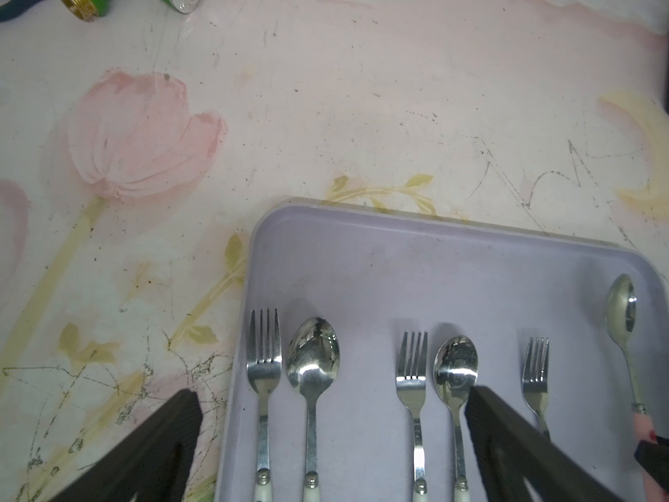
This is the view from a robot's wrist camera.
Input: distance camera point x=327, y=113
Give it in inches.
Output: 10.2 in
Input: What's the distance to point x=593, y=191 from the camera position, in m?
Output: 0.294 m
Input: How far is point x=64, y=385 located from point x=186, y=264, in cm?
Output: 10.0 cm
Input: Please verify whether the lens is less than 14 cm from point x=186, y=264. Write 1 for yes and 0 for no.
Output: 0
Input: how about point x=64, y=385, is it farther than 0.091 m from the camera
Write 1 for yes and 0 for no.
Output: 1
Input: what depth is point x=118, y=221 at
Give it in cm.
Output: 20.8 cm
